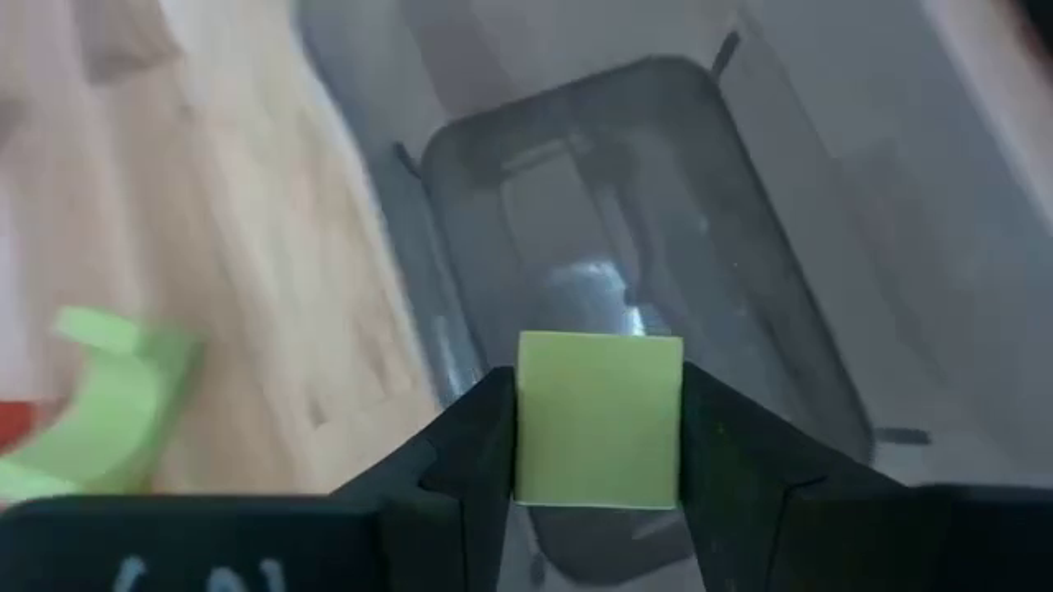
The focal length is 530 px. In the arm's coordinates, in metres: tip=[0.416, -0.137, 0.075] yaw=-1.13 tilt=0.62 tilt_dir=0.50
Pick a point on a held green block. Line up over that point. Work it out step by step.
Held green block: at (599, 420)
Where the gripper would land: (585, 388)
Gap right in the image ≈ 0.002 m
Gap up in the image ≈ -0.008 m
Image right, in the arm's axes = (cos(yaw), sin(yaw)) = (cos(-1.13), sin(-1.13)) = (0.427, -0.904)
Image up, in the arm's axes = (-sin(yaw), cos(yaw)) = (0.904, 0.427)
Move = gap right × image right + gap up × image up = 0.002 × (0.427, -0.904) + (-0.008) × (0.904, 0.427) = (-0.006, -0.005) m
New position = tip + move = (0.416, -0.137) + (-0.006, -0.005) = (0.410, -0.142) m
Distance to move = √((-0.006)² + (-0.005)²) = 0.008 m
Lined up to begin with (within 0.02 m)? 0.008 < 0.02, so yes
